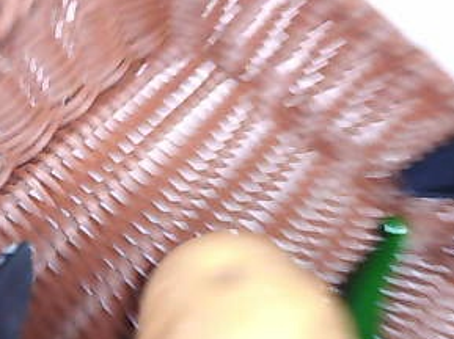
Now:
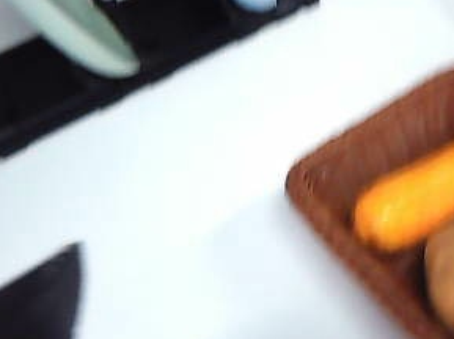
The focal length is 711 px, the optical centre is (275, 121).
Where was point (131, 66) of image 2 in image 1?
out of view
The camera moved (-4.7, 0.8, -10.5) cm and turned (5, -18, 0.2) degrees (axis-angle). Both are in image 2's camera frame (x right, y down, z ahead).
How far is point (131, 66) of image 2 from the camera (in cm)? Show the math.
In image 1: out of view, so can't triangulate
Depth by eye ~ 62.0 cm
